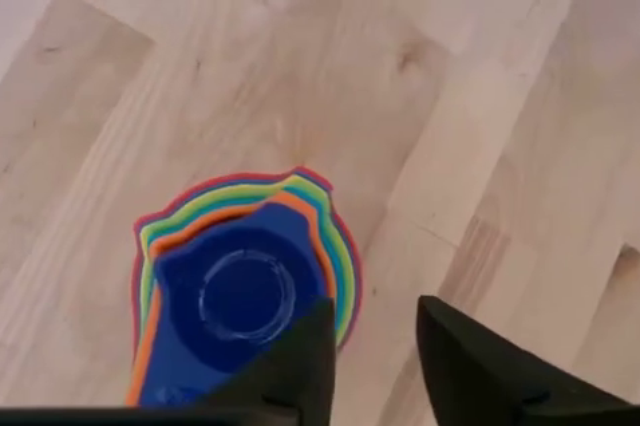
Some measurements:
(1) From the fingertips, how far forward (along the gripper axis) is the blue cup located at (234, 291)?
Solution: That'd be 4.4 cm.
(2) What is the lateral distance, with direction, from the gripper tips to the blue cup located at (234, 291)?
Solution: About 4.7 cm left.
